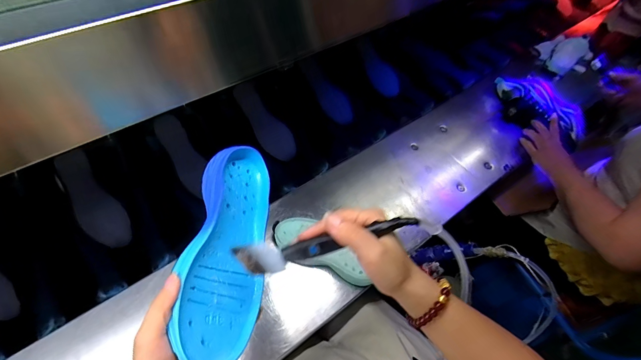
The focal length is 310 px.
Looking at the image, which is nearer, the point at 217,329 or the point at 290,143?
the point at 217,329

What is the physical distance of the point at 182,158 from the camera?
0.654 meters

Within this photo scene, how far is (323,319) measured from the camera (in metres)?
0.500

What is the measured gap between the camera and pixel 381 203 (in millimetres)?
627

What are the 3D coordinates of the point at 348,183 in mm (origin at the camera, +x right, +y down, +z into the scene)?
(59, 6, 647)

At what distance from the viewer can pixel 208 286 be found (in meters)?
0.304

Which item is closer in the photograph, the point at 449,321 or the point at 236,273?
the point at 449,321

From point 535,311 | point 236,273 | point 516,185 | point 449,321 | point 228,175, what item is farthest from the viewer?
point 535,311

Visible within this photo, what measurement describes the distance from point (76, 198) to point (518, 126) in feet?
3.204

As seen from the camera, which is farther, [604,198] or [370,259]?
[604,198]

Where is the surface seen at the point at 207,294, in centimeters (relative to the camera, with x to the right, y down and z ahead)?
(-11.0, 11.1, 30.0)

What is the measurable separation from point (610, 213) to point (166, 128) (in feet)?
2.977

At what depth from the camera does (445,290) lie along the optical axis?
28.1 centimetres

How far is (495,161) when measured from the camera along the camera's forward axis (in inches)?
28.86

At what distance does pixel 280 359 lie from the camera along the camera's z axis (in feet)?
1.589

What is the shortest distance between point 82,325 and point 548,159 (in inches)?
37.87

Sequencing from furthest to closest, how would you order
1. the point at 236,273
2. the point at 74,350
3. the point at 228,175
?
the point at 74,350 → the point at 228,175 → the point at 236,273

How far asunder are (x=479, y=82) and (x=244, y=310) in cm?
89.9

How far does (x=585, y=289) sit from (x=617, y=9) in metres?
1.020

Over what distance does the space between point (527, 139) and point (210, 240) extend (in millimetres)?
759

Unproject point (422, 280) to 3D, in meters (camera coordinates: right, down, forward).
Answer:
(0.093, 0.091, 0.279)

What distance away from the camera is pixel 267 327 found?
1.597ft

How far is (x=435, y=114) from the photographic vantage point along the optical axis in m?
0.830
